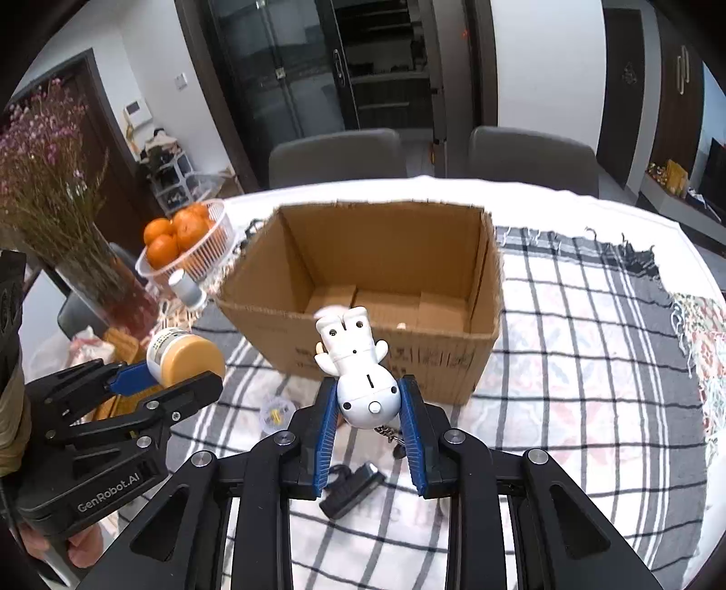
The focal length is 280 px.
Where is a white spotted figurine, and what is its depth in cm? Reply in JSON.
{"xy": [369, 396], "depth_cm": 10.0}
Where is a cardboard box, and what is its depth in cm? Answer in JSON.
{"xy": [422, 265], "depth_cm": 32.3}
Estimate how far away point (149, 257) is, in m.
0.41
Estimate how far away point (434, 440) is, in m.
0.07
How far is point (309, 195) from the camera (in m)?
0.63
